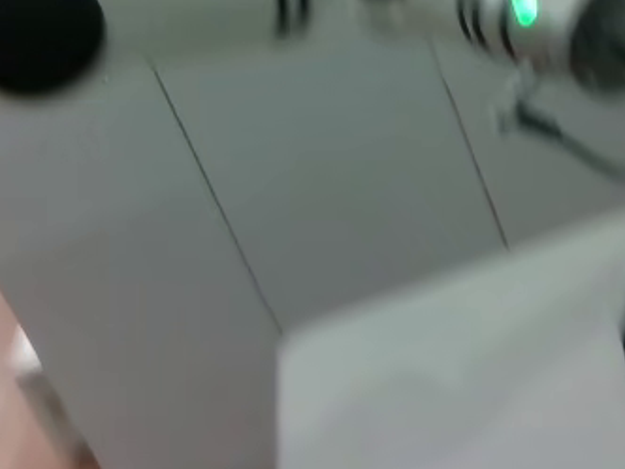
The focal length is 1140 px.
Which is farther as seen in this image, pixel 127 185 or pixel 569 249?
pixel 127 185

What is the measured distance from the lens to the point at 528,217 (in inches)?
60.12

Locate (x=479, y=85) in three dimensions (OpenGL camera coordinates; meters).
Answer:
(0.216, 0.193, -1.457)

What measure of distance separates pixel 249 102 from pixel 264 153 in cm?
7.4

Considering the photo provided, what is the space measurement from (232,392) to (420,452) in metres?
1.055

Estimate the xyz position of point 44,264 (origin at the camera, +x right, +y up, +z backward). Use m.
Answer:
(-0.379, -0.041, -1.649)

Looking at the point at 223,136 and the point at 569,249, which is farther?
the point at 223,136

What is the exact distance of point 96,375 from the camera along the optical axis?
1.729m

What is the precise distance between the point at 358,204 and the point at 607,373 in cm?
88.0

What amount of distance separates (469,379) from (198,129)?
0.864m

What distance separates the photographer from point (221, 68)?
148.3 cm

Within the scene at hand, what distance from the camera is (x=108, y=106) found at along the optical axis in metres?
1.529

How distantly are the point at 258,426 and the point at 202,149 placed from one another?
454 millimetres

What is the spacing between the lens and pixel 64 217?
1.612 meters

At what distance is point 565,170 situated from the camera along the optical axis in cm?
148.8

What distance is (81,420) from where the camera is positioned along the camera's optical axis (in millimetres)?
1770

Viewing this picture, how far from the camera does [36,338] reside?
1.710 metres

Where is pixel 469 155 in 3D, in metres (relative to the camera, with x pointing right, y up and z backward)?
(0.209, 0.105, -1.502)

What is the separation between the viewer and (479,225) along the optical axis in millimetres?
1544

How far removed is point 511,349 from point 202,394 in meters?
1.033
